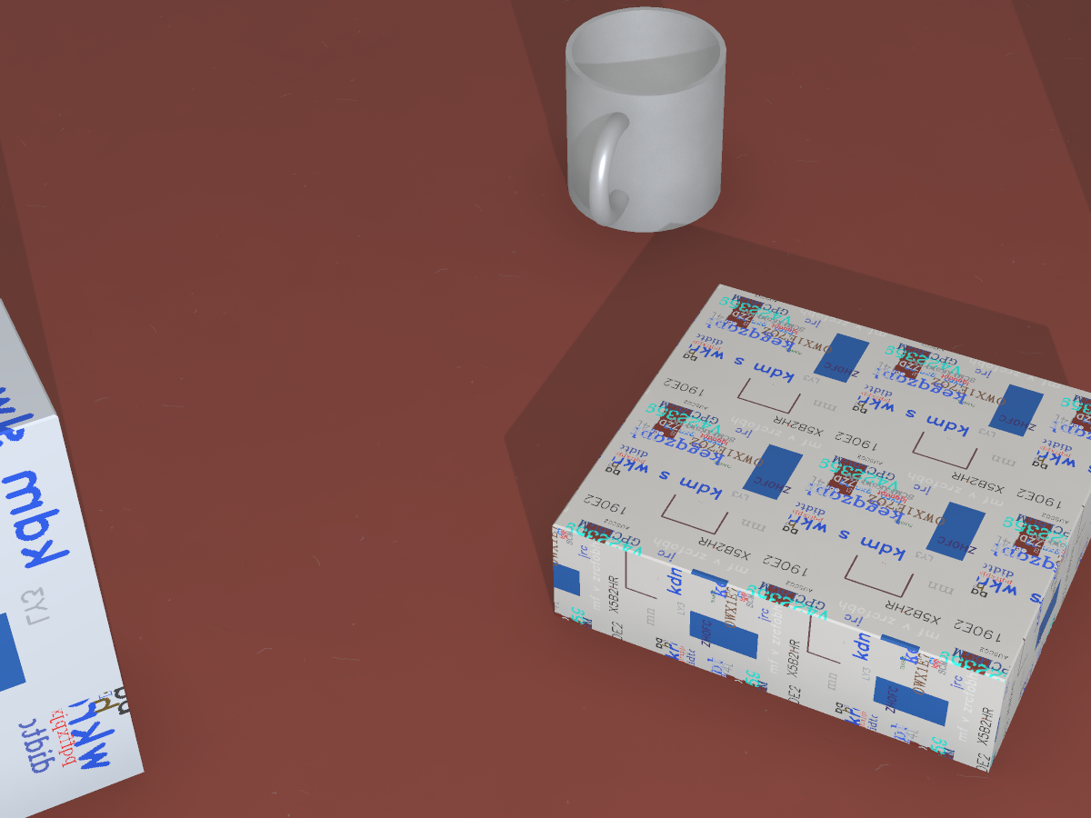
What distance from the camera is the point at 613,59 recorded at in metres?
1.105

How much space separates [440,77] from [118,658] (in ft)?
1.447

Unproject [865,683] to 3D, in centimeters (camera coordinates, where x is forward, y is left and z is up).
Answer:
(83.3, -12.5, -10.7)

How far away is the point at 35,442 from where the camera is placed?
28.12 inches

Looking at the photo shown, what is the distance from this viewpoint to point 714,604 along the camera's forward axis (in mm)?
845

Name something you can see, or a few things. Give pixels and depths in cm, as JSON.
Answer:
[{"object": "mug", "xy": [645, 134], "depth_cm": 104.8}]

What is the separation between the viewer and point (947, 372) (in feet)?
3.027

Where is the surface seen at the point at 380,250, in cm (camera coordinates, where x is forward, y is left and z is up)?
(108.3, 8.4, 8.1)

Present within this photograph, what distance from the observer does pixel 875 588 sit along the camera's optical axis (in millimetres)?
831

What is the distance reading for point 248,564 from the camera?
0.924m

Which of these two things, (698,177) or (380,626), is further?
(698,177)

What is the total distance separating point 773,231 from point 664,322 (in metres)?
0.091

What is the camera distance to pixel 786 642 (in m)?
0.839

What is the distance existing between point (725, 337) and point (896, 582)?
0.521 feet

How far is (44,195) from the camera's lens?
44.24 inches

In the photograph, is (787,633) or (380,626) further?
(380,626)

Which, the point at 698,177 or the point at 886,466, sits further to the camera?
the point at 698,177

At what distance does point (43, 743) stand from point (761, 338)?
0.353 meters
